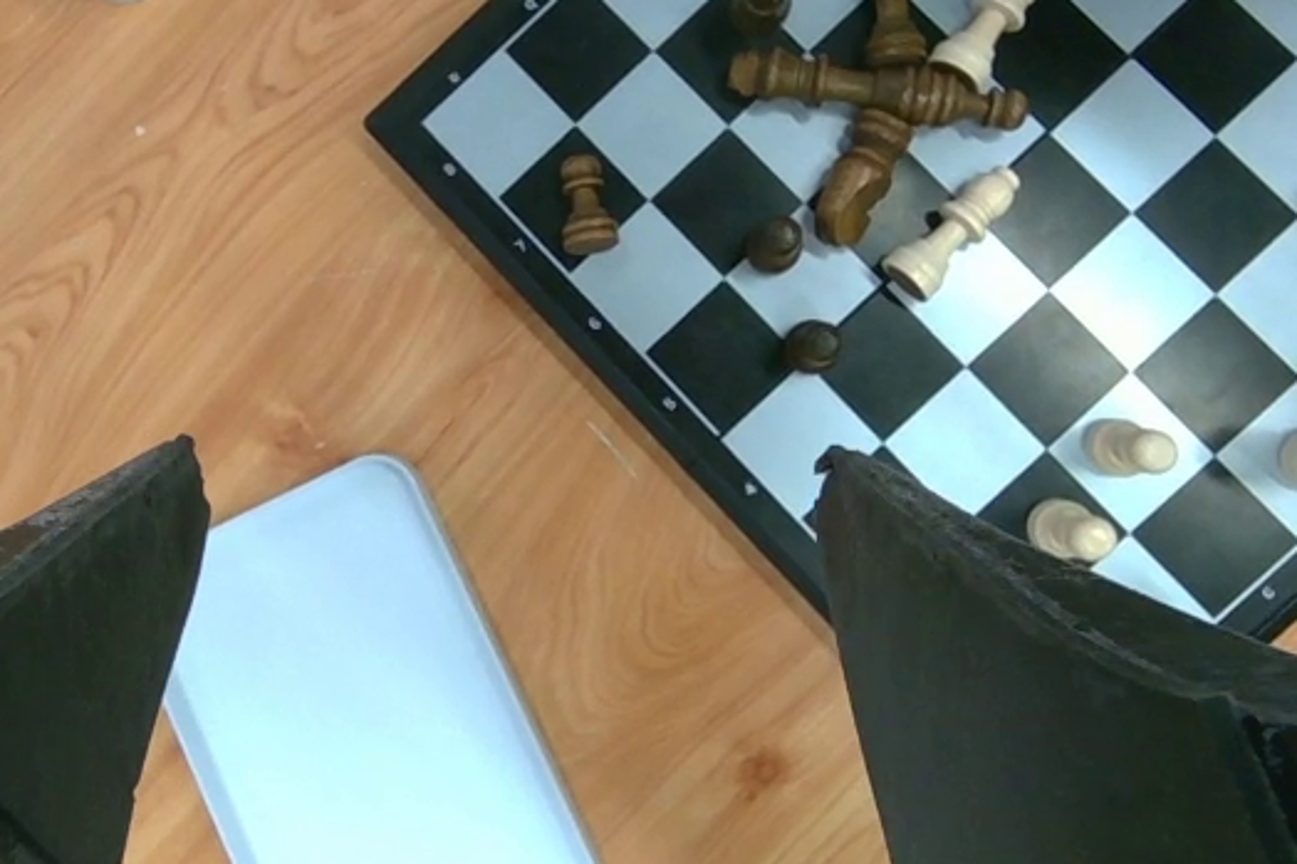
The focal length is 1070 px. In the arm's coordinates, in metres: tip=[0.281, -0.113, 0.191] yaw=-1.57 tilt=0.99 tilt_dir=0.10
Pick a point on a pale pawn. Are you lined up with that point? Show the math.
Pale pawn: at (919, 261)
Going straight down, the gripper lands at: (597, 458)
Gap right in the image ≈ 0.089 m
Gap up in the image ≈ 0.055 m
Image right, in the arm's axes = (cos(yaw), sin(yaw)) = (cos(-1.57), sin(-1.57)) = (0.001, -1.000)
Image up, in the arm's axes = (-sin(yaw), cos(yaw)) = (1.000, 0.001)
Move = gap right × image right + gap up × image up = 0.089 × (0.001, -1.000) + 0.055 × (1.000, 0.001) = (0.055, -0.089) m
Goal = tip + move = (0.281, -0.113) + (0.055, -0.089) = (0.336, -0.202) m
Distance to move = √(0.055² + (-0.089)²) = 0.105 m
Lined up (within 0.02 m)? 0.105 ≥ 0.02, so no
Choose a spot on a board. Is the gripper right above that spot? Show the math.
Board: at (1167, 303)
Going straight down, the gripper lands at: (597, 458)
Gap right in the image ≈ 0.160 m
Gap up in the image ≈ 0.045 m
Image right, in the arm's axes = (cos(yaw), sin(yaw)) = (cos(-1.57), sin(-1.57)) = (0.001, -1.000)
Image up, in the arm's axes = (-sin(yaw), cos(yaw)) = (1.000, 0.001)
Move = gap right × image right + gap up × image up = 0.160 × (0.001, -1.000) + 0.045 × (1.000, 0.001) = (0.045, -0.160) m
Goal = tip + move = (0.281, -0.113) + (0.045, -0.160) = (0.326, -0.273) m
Distance to move = √(0.045² + (-0.160)²) = 0.166 m
Lined up (within 0.02 m)? 0.166 ≥ 0.02, so no
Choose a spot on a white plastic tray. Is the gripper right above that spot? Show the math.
White plastic tray: at (342, 699)
Going straight down, the gripper lands at: (597, 458)
Gap right in the image ≈ -0.077 m
Gap up in the image ≈ -0.075 m
Image right, in the arm's axes = (cos(yaw), sin(yaw)) = (cos(-1.57), sin(-1.57)) = (0.001, -1.000)
Image up, in the arm's axes = (-sin(yaw), cos(yaw)) = (1.000, 0.001)
Move = gap right × image right + gap up × image up = -0.077 × (0.001, -1.000) + (-0.075) × (1.000, 0.001) = (-0.075, 0.077) m
Goal = tip + move = (0.281, -0.113) + (-0.075, 0.077) = (0.206, -0.036) m
Distance to move = √((-0.075)² + 0.077²) = 0.107 m
Lined up (within 0.02 m)? 0.107 ≥ 0.02, so no
